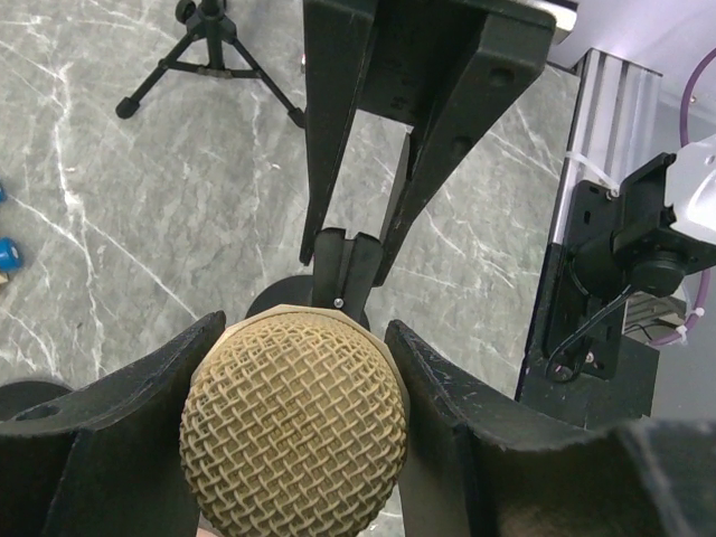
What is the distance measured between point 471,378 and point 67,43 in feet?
1.771

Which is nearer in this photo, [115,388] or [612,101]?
[115,388]

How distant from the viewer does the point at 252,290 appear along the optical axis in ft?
1.380

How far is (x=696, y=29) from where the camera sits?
0.548m

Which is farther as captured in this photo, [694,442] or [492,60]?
[492,60]

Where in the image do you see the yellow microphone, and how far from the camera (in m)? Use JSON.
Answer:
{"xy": [293, 431], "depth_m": 0.090}

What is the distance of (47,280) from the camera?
0.387 metres

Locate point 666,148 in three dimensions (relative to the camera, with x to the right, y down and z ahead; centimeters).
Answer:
(35.2, -13.8, 57.3)

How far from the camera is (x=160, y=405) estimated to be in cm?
8.6

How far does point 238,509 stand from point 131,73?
0.492 metres

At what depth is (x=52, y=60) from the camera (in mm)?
451

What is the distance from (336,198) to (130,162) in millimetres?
195

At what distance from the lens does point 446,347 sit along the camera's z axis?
1.446 feet

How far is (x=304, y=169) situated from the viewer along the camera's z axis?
47.0cm

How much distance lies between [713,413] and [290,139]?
0.482 metres

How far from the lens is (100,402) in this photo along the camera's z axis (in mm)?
79

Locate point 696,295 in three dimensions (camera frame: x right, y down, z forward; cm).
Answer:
(34.2, 2.8, 50.9)

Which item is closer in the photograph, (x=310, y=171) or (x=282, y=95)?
(x=310, y=171)
